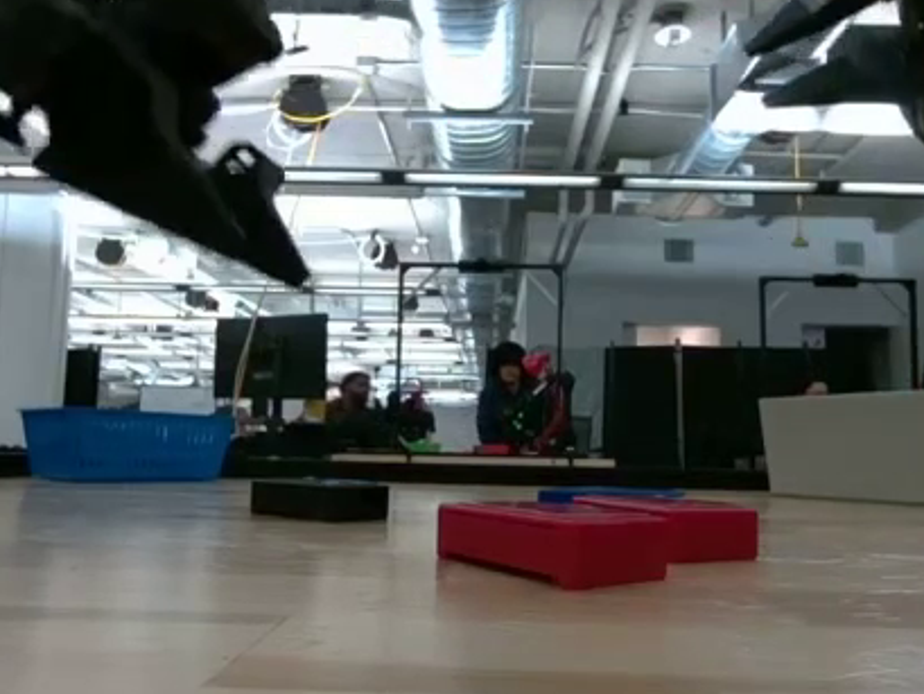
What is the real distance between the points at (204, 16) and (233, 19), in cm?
1.3
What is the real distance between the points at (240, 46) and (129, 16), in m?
0.048
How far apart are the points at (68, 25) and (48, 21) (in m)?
0.029
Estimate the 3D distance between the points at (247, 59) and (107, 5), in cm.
6.2
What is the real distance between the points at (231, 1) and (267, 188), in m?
0.092
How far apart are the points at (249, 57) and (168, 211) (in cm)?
11.1
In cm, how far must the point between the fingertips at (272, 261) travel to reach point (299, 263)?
3.2
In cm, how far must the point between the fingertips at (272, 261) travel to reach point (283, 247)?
3.6
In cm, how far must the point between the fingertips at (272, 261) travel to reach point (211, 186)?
4.4
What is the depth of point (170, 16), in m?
0.318
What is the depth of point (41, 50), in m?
0.255
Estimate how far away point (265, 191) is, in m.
0.377
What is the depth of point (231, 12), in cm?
32.5
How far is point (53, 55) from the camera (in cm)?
27.7
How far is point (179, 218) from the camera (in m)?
0.292
